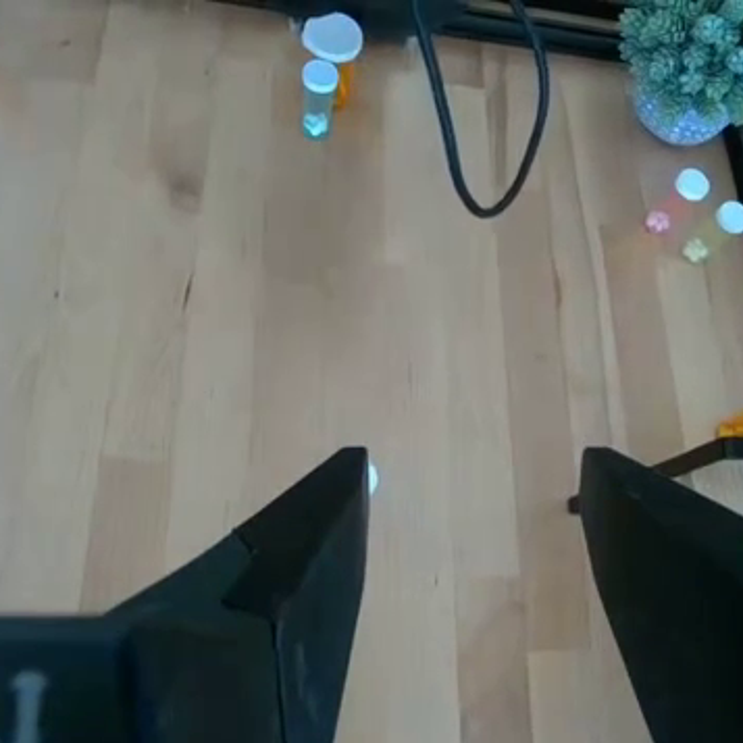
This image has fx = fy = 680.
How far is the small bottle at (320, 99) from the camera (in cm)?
55.6
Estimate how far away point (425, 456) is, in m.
0.48
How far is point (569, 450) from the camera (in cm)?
50.6
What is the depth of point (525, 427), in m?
0.51
